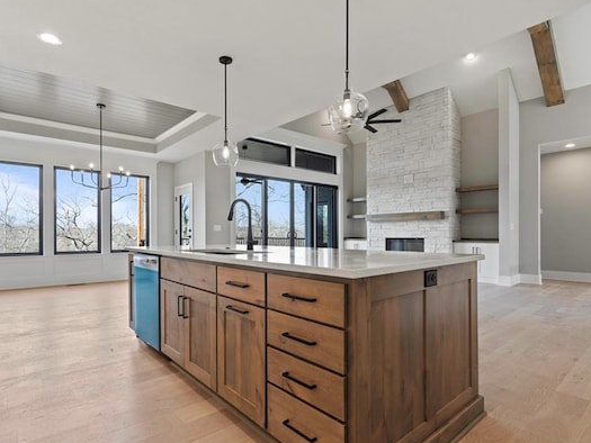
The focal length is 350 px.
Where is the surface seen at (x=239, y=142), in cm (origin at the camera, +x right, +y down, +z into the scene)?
(-118, -164, 710)

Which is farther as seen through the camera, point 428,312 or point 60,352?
point 60,352

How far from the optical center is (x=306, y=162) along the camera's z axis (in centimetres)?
879

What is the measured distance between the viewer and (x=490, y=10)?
109 inches

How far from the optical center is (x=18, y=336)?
3.19 metres

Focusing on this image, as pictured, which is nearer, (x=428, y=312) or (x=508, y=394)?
(x=428, y=312)

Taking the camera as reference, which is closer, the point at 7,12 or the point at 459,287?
the point at 459,287

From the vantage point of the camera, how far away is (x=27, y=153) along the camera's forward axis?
5989mm

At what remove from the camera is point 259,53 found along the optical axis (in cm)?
335

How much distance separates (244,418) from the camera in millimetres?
1807

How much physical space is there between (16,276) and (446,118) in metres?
8.69

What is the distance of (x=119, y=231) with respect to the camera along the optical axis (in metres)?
7.09

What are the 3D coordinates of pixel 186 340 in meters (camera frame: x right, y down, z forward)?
(-0.74, 0.80, 2.26)

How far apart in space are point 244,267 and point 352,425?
2.78ft

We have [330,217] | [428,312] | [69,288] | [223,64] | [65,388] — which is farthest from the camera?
[330,217]

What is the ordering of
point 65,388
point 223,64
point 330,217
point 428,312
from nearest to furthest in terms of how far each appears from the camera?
point 428,312
point 65,388
point 223,64
point 330,217

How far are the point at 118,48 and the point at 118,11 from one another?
57 centimetres

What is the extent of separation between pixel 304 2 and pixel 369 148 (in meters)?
6.16

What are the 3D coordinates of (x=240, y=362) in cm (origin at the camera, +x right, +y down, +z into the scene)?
(-29, 73, 176)

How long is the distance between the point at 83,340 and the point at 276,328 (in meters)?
2.57

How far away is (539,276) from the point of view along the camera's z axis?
6.95m

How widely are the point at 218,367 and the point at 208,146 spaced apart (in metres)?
5.35

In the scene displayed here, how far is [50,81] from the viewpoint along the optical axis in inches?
169
